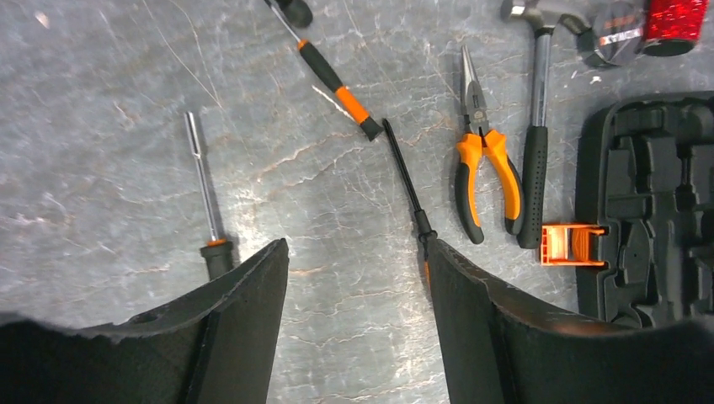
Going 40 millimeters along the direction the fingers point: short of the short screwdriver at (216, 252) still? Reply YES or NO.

YES.

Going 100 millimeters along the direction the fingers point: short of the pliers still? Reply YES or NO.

YES.

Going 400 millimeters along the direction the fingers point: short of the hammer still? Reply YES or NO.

NO.

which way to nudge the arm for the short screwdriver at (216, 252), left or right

Left.

